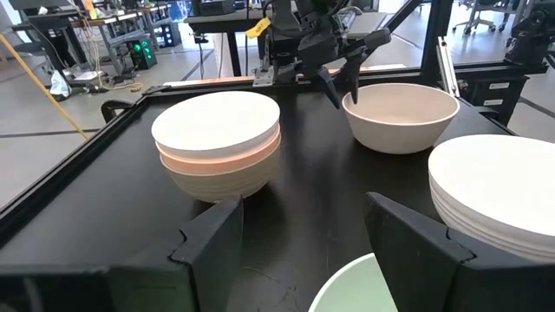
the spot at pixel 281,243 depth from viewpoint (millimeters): 310
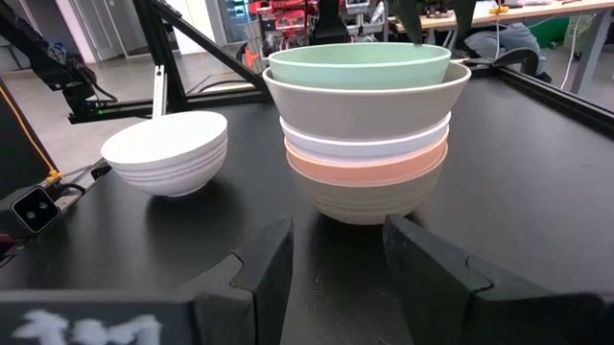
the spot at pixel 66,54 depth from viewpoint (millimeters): 692
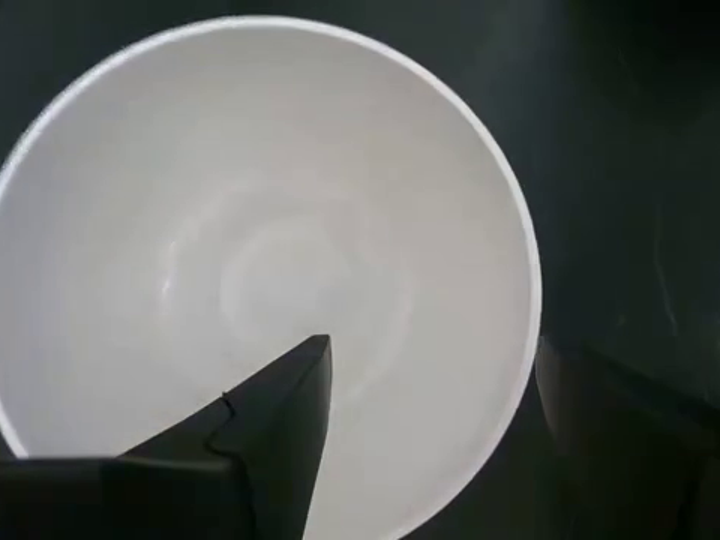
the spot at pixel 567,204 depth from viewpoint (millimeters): 219
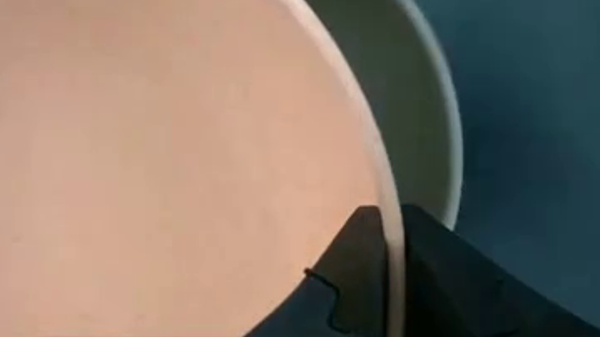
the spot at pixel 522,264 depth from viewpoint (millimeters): 219
